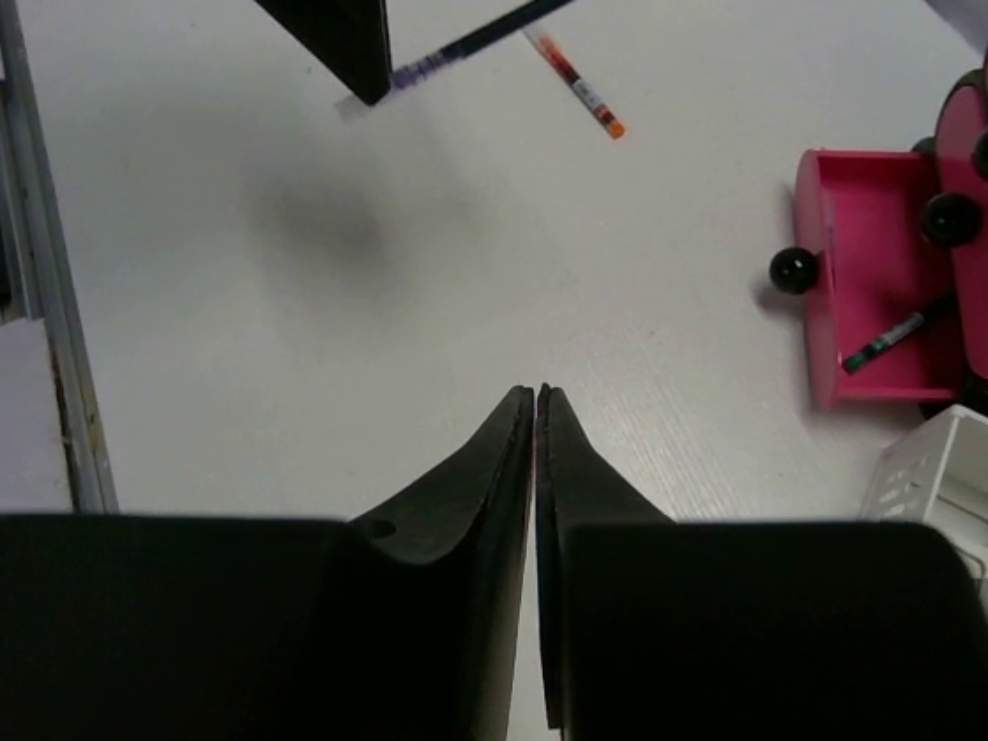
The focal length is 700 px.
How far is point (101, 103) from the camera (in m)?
0.55
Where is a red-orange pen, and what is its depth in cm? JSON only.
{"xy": [598, 108], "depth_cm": 53.2}
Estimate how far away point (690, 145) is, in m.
0.52
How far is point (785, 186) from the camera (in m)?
0.50
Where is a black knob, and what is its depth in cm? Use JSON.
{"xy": [796, 267], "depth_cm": 42.9}
